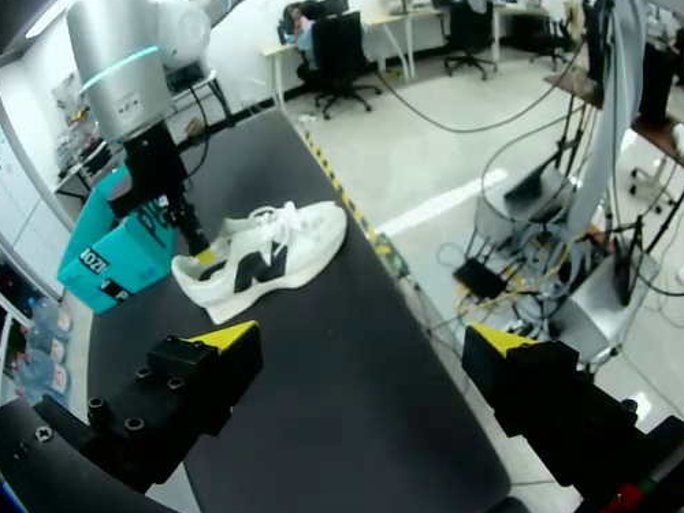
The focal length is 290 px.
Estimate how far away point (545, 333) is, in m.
0.82
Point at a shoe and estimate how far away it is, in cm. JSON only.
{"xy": [277, 249], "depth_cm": 41.6}
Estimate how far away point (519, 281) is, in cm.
99.1
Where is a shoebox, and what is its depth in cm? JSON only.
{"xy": [122, 246], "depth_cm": 41.1}
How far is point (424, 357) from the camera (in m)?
0.32
